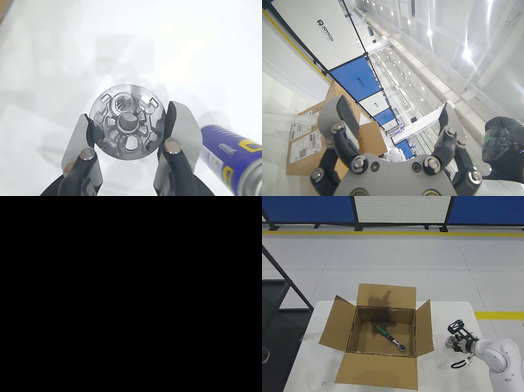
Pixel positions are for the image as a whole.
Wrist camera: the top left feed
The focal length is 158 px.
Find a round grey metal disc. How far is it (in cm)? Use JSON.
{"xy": [127, 137], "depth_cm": 11.3}
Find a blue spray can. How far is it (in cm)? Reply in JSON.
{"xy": [234, 160], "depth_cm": 11.7}
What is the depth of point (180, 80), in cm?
18.3
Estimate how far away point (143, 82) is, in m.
0.19
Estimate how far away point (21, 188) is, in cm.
21.5
